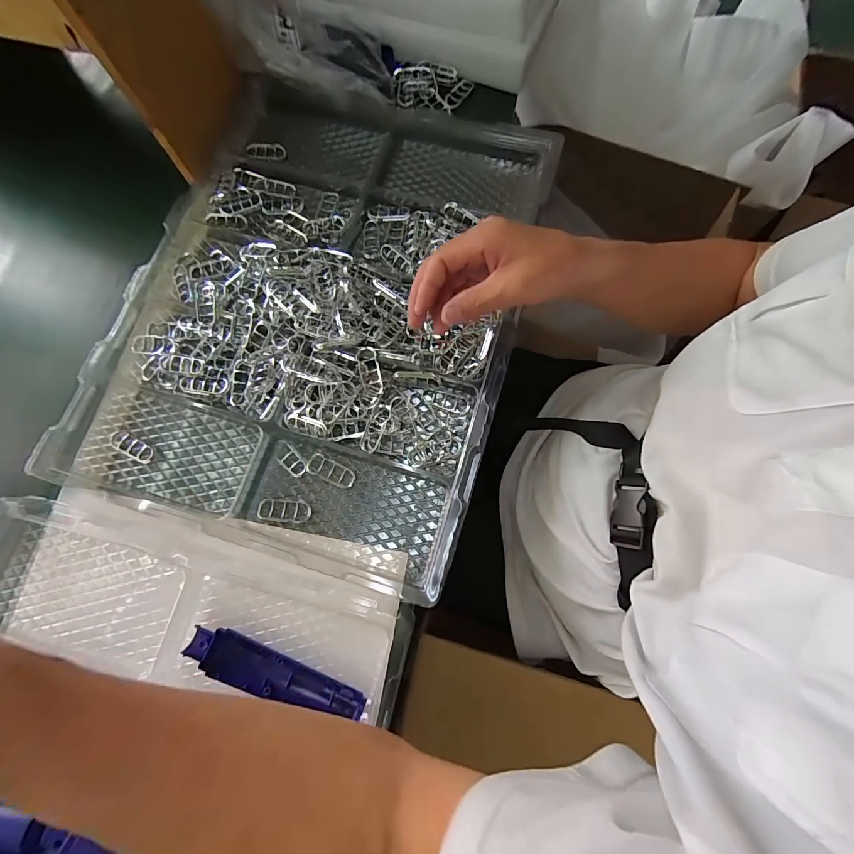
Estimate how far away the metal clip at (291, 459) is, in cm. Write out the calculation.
Opposite edges: (285, 448), (307, 472)
Physical size ≈ 3.4 cm
Size in the image = √((307 − 285)² + (472 − 448)²) = 33 px
Focal length ≈ 380 px
Distance from the camera = focal length × physical size / size in the image = 380 × 3.4 / 33 = 39.2 cm
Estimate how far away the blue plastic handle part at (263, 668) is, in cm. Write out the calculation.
Opposite edges: (191, 639), (359, 720)
Physical size ≈ 16.8 cm
Size in the image = √((359 − 191)² + (720 − 639)²) = 187 px
Distance from the camera = focal length × physical size / size in the image = 380 × 16.8 / 187 = 34.1 cm
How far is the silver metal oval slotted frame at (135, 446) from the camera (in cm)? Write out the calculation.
Opposite edges: (112, 436), (153, 460)
Physical size ≈ 5.0 cm
Size in the image = √((153 − 112)² + (460 − 436)²) = 48 px
Distance from the camera = focal length × physical size / size in the image = 380 × 5.0 / 48 = 39.6 cm
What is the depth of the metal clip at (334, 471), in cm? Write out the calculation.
Opposite edges: (307, 460), (354, 482)
Physical size ≈ 5.4 cm
Size in the image = √((354 − 307)² + (482 − 460)²) = 52 px
Distance from the camera = focal length × physical size / size in the image = 380 × 5.4 / 52 = 39.5 cm
